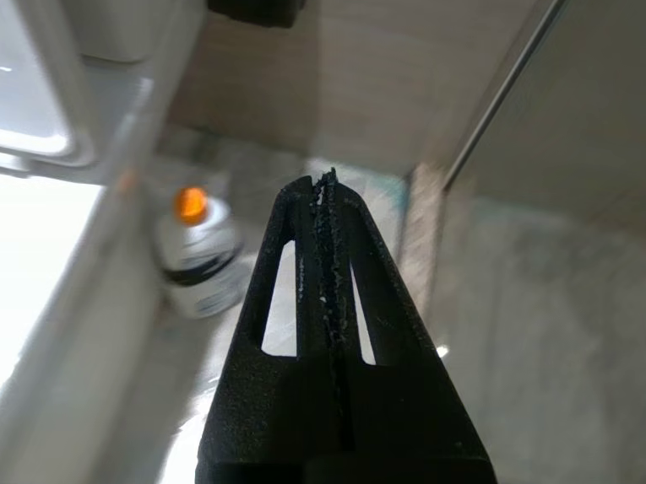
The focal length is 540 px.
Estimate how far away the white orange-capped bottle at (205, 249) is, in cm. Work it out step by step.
True size ≈ 9.1 cm
Opposite edges: (159, 263), (240, 239)
Apparent size = √((240 − 159)² + (263 − 239)²) = 84 px
Depth = focal length × true size ÷ apparent size = 540 × 9.1 ÷ 84 = 58.5 cm
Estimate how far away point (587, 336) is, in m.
0.709
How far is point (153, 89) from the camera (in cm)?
39.1
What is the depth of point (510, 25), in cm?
53.0
